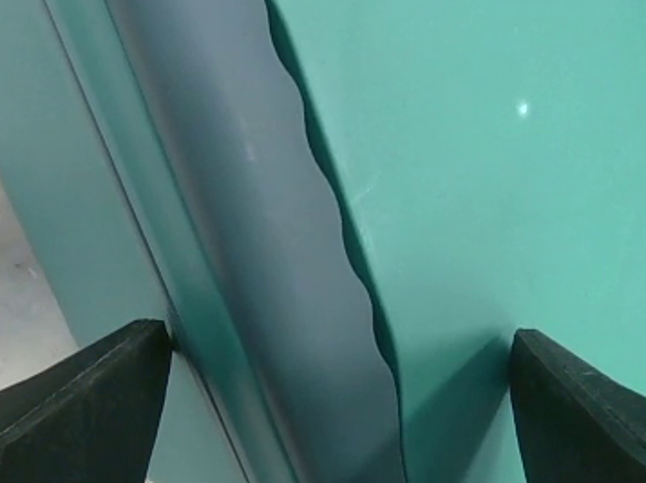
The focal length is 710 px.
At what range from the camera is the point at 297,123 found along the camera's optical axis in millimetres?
119

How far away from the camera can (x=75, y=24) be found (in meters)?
0.118

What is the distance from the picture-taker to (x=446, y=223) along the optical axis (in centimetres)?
13.7

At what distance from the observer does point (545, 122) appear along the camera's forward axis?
154mm

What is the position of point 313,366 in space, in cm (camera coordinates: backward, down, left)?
(-12.1, 2.1, 0.1)

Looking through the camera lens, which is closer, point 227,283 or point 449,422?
point 227,283

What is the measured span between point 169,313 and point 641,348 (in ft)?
0.386

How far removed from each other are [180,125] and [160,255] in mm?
26

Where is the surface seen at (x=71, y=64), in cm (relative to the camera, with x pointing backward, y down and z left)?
(-12.7, -3.1, 4.4)

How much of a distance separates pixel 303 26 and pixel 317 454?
0.241 ft

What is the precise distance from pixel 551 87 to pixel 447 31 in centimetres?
3.2

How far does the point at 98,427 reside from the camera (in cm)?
11.4

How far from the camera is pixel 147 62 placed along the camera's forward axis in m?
0.110

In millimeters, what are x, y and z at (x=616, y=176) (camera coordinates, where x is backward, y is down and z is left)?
(-169, -16, -71)

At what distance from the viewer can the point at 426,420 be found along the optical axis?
0.446ft

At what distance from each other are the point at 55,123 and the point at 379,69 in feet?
0.233

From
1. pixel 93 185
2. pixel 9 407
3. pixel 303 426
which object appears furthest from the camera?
pixel 93 185

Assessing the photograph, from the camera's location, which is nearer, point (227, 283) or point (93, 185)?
point (227, 283)

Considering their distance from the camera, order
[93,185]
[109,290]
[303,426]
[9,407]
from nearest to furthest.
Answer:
[9,407]
[303,426]
[93,185]
[109,290]

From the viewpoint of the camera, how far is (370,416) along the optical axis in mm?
128

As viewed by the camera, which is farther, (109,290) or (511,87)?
(109,290)

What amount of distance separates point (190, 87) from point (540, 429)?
0.263 ft

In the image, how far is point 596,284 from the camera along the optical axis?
0.164 metres
